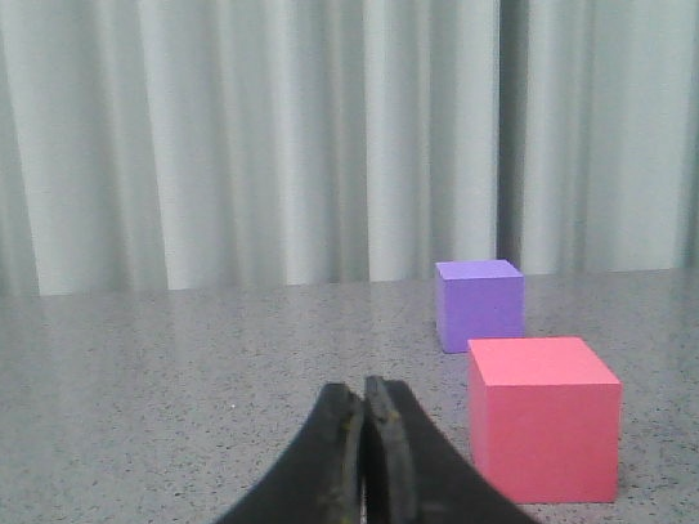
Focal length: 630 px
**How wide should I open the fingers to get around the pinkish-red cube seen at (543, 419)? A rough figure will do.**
Somewhere near 7 cm.

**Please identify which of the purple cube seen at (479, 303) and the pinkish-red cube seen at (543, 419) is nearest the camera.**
I'd say the pinkish-red cube.

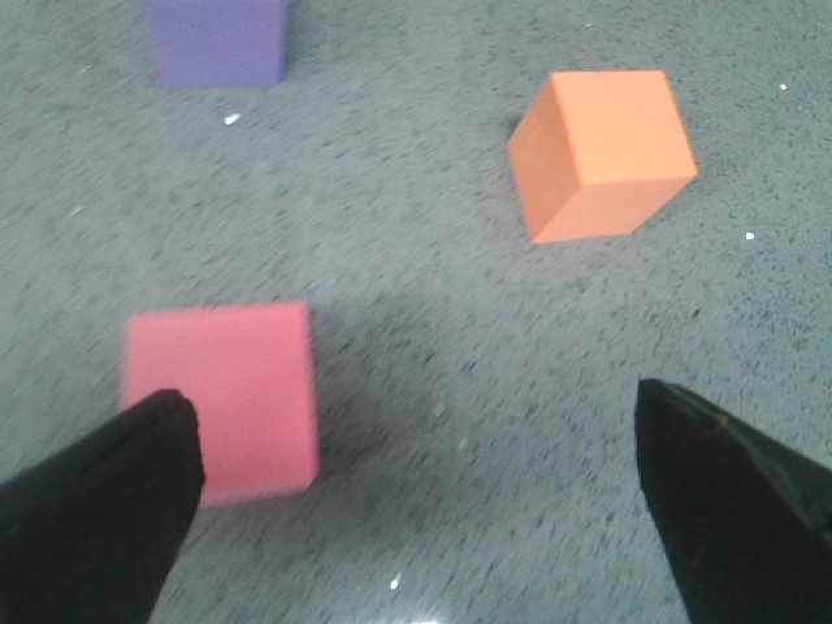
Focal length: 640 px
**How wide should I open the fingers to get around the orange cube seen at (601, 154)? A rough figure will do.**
Somewhere near 8 cm.

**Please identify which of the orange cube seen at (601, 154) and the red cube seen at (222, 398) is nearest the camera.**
I'd say the red cube.

